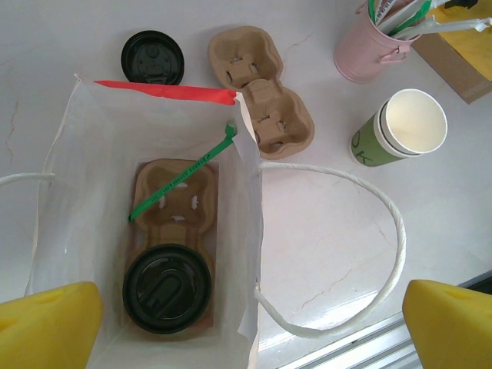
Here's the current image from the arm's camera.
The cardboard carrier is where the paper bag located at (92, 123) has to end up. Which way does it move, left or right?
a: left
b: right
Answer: b
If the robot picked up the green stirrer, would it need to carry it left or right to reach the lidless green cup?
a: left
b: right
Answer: b
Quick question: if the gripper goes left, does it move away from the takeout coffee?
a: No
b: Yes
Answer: a
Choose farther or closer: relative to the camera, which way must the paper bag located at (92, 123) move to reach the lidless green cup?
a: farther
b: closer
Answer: a
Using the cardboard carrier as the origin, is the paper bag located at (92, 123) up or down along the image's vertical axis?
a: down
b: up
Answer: b
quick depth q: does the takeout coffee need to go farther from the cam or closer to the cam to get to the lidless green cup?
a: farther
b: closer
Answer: a
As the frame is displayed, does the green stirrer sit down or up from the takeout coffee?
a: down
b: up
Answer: b
